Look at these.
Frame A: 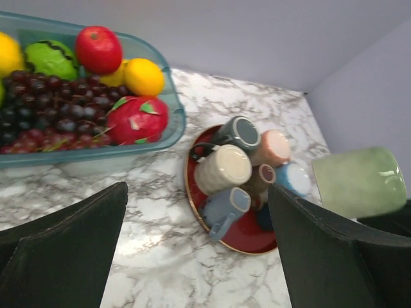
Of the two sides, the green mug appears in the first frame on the right.
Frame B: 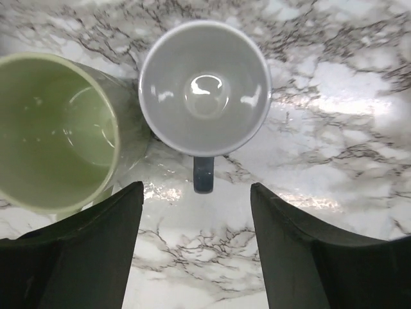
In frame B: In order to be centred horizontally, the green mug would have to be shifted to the right.
